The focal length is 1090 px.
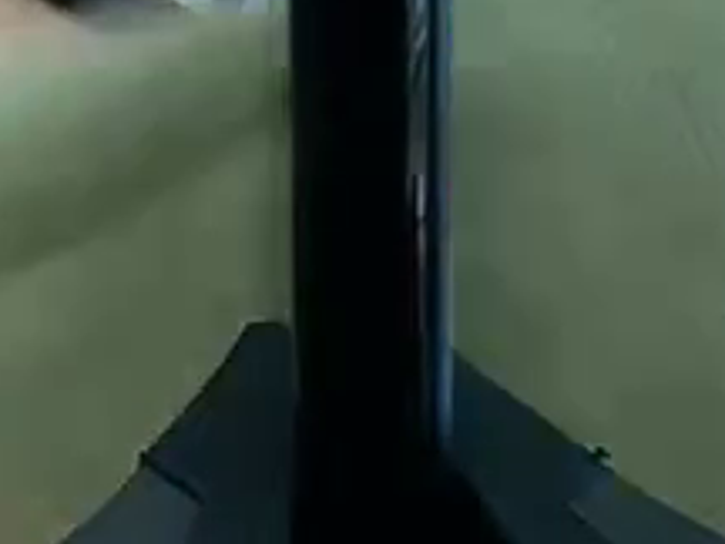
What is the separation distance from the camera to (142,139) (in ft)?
0.426

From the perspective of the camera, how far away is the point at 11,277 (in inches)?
5.17

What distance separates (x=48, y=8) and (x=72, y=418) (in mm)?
620

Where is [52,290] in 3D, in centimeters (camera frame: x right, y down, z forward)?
(-3.9, 0.2, 13.2)

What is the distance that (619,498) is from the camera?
0.074 m

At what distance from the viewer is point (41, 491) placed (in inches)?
5.25

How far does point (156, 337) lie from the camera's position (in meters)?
0.132

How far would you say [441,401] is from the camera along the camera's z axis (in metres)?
0.080

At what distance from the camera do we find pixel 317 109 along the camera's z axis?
7.5 centimetres

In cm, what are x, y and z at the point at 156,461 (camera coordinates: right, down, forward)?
(-1.5, 1.3, 7.6)

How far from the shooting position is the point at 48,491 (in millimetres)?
133

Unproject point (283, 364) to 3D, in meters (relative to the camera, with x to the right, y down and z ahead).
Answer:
(-0.007, 0.008, 0.095)

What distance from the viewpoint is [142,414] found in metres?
0.133
